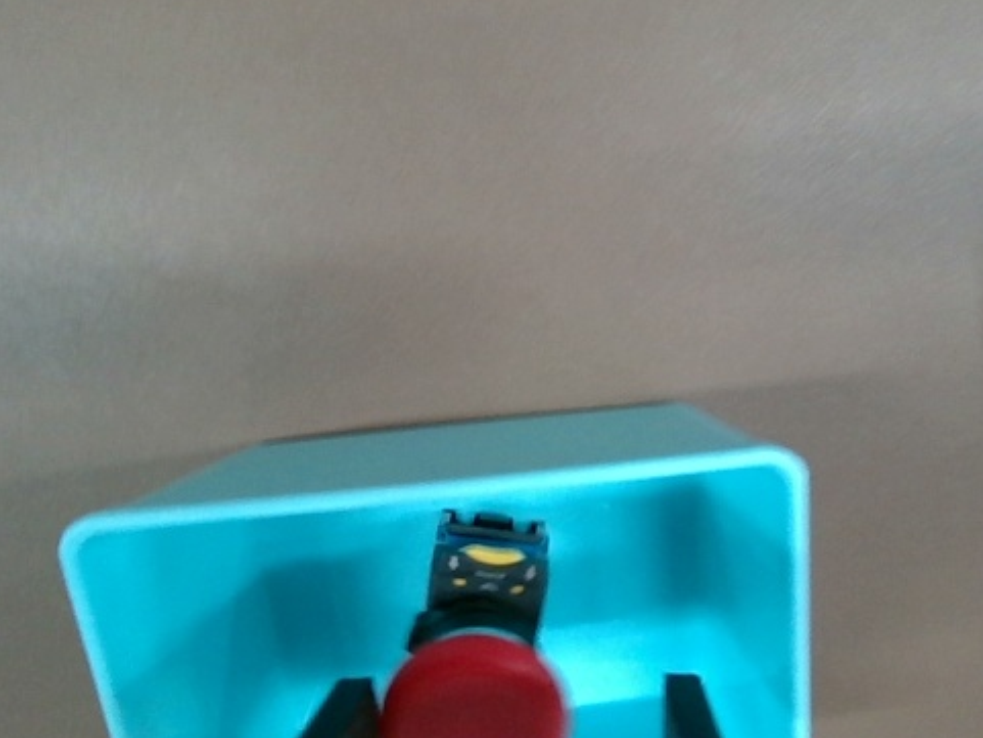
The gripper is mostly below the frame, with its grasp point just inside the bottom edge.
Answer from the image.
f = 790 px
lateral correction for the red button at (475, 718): 0.8 centimetres to the left.
